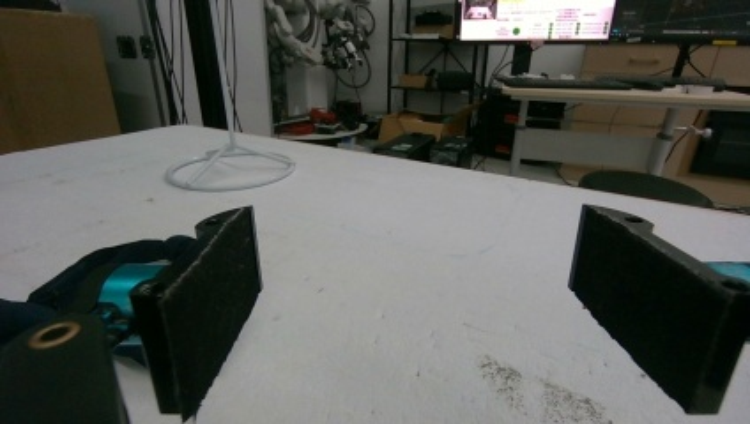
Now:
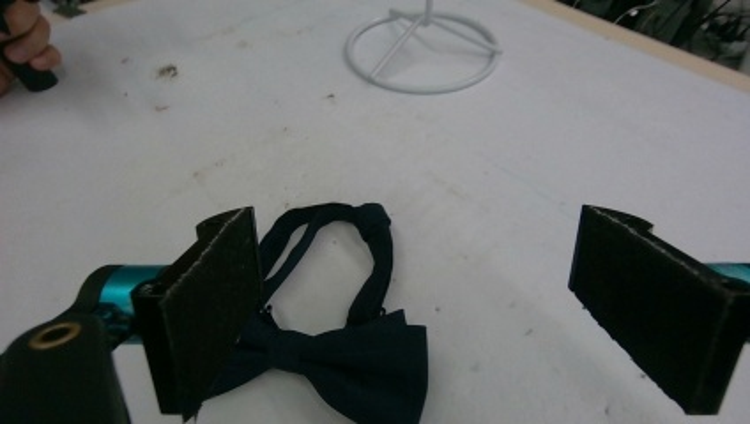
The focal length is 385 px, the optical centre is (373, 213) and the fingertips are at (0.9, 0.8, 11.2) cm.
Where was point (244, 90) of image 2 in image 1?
[59, 205]
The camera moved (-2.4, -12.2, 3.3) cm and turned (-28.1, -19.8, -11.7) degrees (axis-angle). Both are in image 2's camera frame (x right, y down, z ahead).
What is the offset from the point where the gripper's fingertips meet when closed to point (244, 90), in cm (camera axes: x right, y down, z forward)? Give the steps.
Same point in image 1: (59, 205)
Lens distortion: small
With the camera's turn undone = (59, 205) rotated by (28.1, 19.8, 11.7) degrees = (233, -33)
Shift in y = -33 - 90 = -123 px
Pixels from centre = -33 - 213 = -246 px
Depth = (focal length × move down - pixels from centre × move ahead) / shift = (385 × (-12.2) - (-246) × 3.3) / (-123) = (-4697 - (-811.8)) / (-123) = -3885.2 / (-123) = 31.6 cm
Right of the camera = (x - centre x) × depth / focal length = (244 - 373) × 31.6 / 385 = -10.6 cm
Down from the camera = (y - centre y) × depth / focal length = (90 - 213) × 31.6 / 385 = -10.1 cm
Offset = (right, down, depth) - fingertips = (-10.6, -10.1, 31.6) - (0.9, 0.8, 11.2) = (-11.5, -10.9, 20.4) cm
Between the fingers? no
